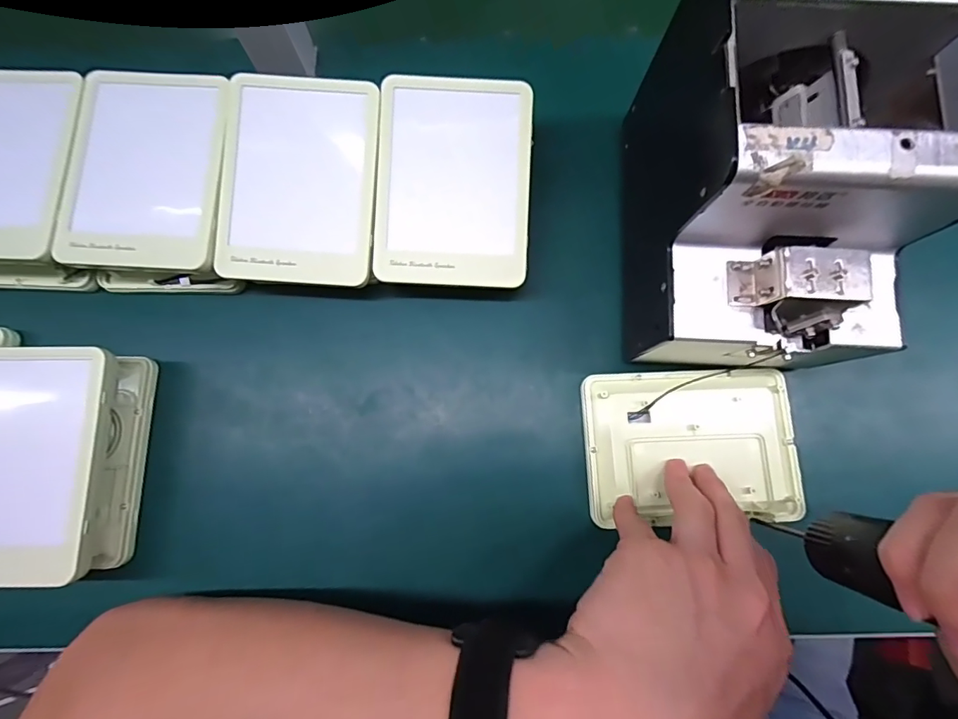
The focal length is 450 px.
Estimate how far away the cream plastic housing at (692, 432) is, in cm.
29.6
